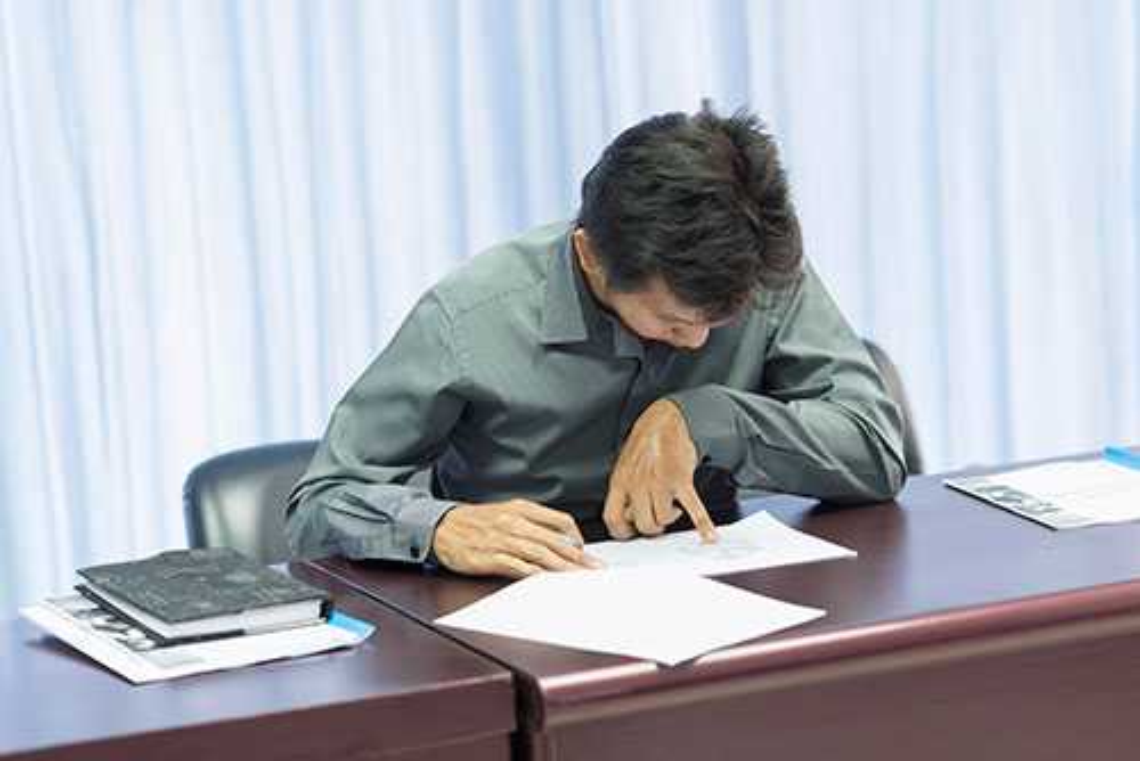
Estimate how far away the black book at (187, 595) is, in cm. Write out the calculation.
Endpoints: (77, 572), (329, 604)
Actual size ≈ 24.1 cm
Size in pixels = √((329 − 77)² + (604 − 572)²) = 254 px
Focal length ≈ 3340 px
Depth = focal length × actual size ÷ size in pixels = 3340 × 24.1 ÷ 254 = 316.9 cm
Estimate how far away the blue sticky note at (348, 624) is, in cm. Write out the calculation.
Endpoints: (330, 615), (371, 636)
Actual size ≈ 4.4 cm
Size in pixels = √((371 − 330)² + (636 − 615)²) = 46 px
Depth = focal length × actual size ÷ size in pixels = 3340 × 4.4 ÷ 46 = 319.5 cm
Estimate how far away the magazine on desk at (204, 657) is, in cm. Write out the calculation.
Endpoints: (22, 615), (373, 635)
Actual size ≈ 32.6 cm
Size in pixels = √((373 − 22)² + (635 − 615)²) = 352 px
Depth = focal length × actual size ÷ size in pixels = 3340 × 32.6 ÷ 352 = 309.3 cm
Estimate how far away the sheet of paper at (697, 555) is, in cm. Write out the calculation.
Endpoints: (586, 546), (855, 556)
Actual size ≈ 27.6 cm
Size in pixels = √((855 − 586)² + (556 − 546)²) = 269 px
Depth = focal length × actual size ÷ size in pixels = 3340 × 27.6 ÷ 269 = 342.7 cm
